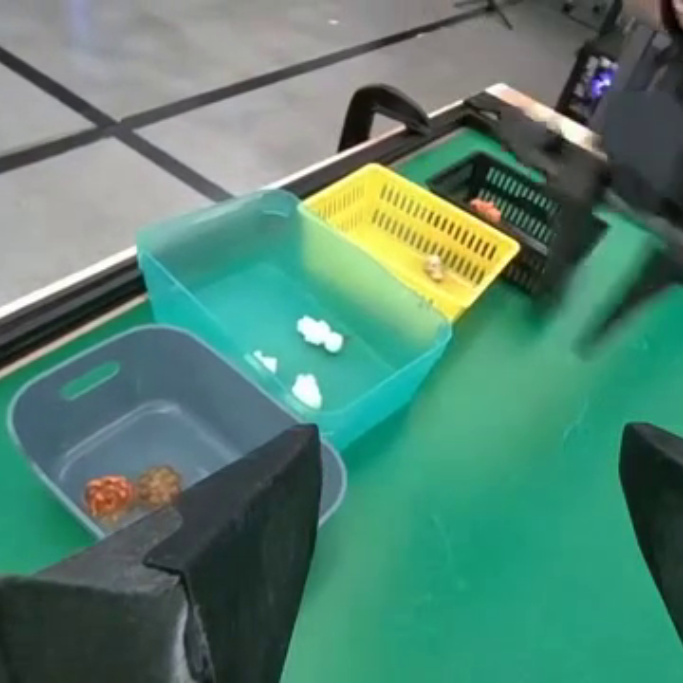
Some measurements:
The lateral move that lines the hand up with the teal plastic bin near column 247, row 266 is 15 cm to the left.
The teal plastic bin near column 247, row 266 lies ahead of the gripper tips, along the gripper axis, by 39 cm.
With respect to the gripper tips, the lateral displacement of the grey-blue plastic bin near column 141, row 405 is 18 cm to the left.
